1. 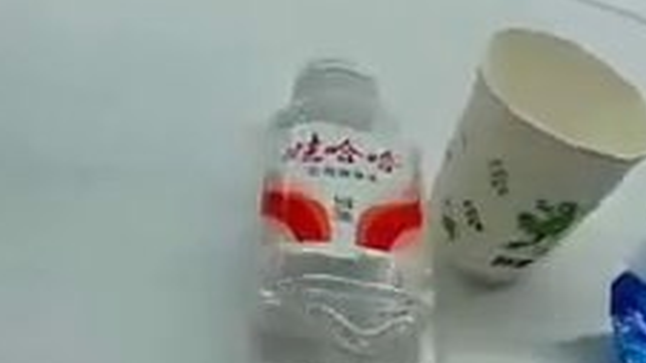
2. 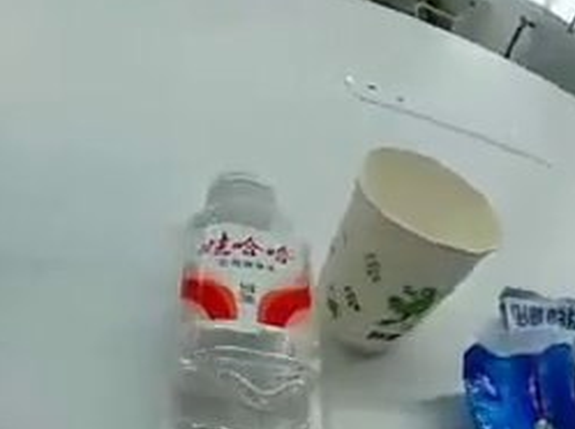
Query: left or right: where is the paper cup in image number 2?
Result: right
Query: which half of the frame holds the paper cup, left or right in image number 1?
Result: right
